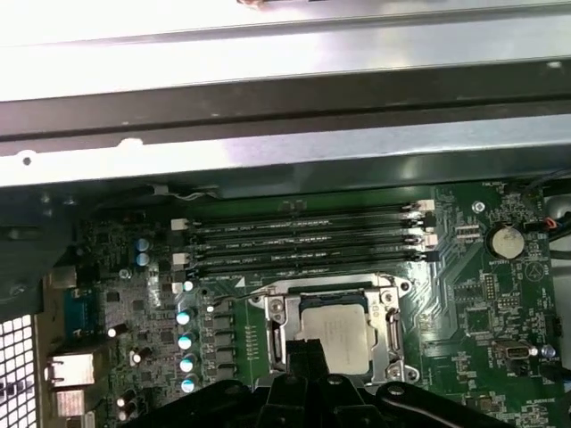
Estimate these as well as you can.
The cpu at (338, 342) is how far from pixel (130, 236)? Use centimetres.
14.6
For this image, determine the depth of pixel (161, 229). Use centimetres.
22.5
The cpu at (338, 342) is how far from the camera? Use centimetres.
21.4
Does pixel (118, 127) lie beyond 5 centimeters of the camera?
yes
How far is it from pixel (153, 68) over to pixel (530, 130)? Use centimetres.
24.7
Compare pixel (153, 68) with pixel (530, 130): which one is closer to the camera?
pixel (530, 130)
Tell me the distance from the viewpoint to pixel (130, 236). Use centimetres.
22.5
Pixel (161, 229) is how far from pixel (118, 127)? Use centimetres.
15.7
